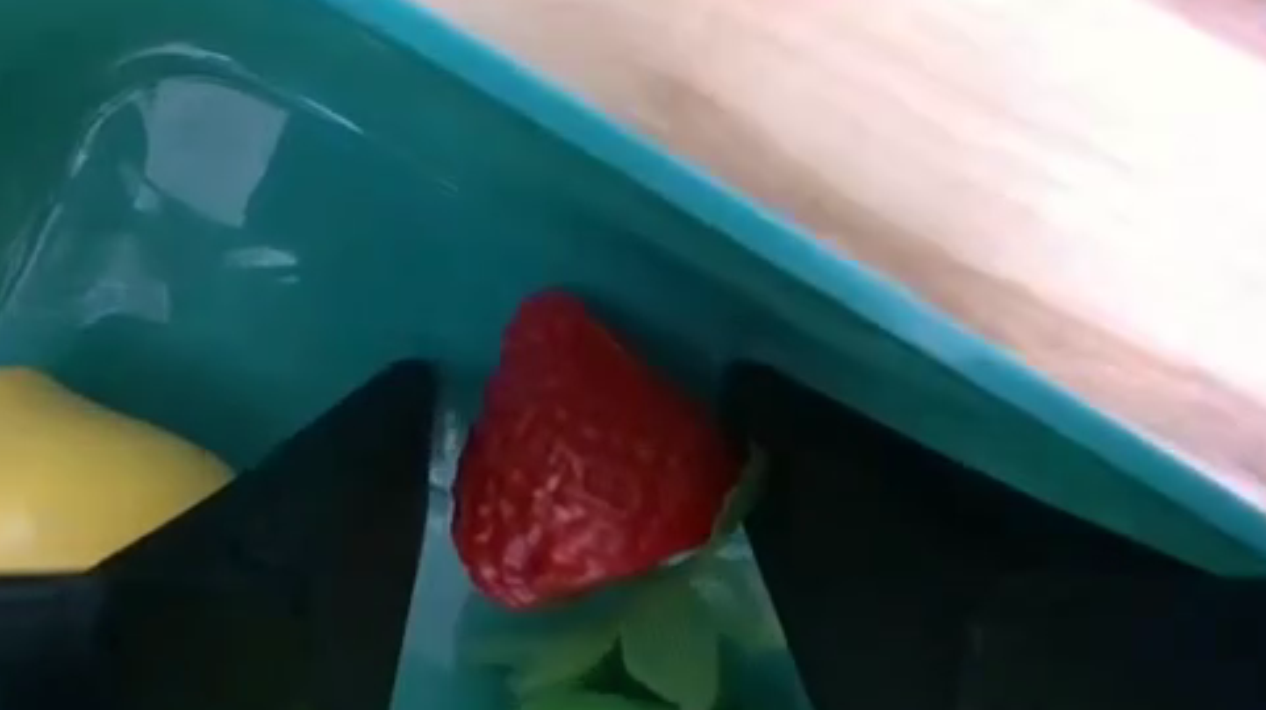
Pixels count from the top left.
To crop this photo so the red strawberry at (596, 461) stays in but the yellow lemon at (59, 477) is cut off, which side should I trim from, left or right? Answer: left
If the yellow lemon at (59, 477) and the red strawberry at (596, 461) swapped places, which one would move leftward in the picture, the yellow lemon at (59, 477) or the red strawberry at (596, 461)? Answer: the red strawberry
